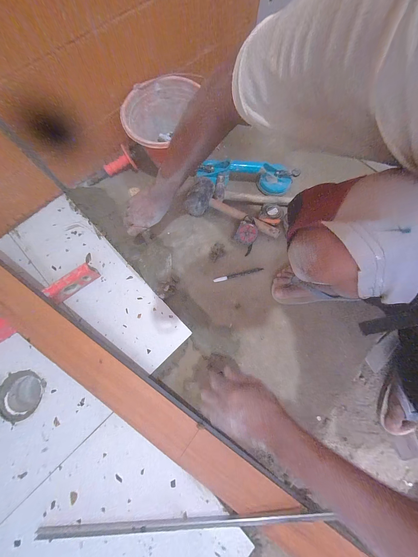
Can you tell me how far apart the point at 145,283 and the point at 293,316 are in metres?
0.429

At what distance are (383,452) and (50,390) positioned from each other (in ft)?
2.800

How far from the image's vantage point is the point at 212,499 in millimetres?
434

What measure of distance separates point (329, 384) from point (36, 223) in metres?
0.970

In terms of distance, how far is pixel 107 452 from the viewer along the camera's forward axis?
0.454 m

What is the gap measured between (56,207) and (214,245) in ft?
1.683

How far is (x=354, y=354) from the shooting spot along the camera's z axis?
559mm

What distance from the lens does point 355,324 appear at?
0.566 metres

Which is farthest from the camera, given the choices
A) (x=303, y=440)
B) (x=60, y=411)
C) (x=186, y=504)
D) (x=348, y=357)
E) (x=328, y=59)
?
(x=348, y=357)

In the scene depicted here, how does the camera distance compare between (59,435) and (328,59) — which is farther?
(59,435)

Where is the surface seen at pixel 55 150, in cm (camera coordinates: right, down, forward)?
(-44.7, -37.3, 58.4)

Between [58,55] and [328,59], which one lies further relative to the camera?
[58,55]

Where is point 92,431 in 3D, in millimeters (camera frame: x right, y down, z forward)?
(-271, 356, 466)

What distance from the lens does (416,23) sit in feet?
0.407

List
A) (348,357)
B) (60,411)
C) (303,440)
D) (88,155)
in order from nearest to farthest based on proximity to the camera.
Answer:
(303,440)
(60,411)
(348,357)
(88,155)

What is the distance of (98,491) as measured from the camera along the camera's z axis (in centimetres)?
43.2

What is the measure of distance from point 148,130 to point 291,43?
2.060 feet

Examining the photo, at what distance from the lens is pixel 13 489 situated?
0.435 meters

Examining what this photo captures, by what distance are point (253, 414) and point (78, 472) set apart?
453 millimetres

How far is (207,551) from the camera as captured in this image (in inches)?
16.38

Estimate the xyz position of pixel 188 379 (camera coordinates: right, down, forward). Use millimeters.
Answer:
(-52, 261, 516)

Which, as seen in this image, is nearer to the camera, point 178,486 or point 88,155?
point 178,486

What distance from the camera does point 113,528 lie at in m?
0.416
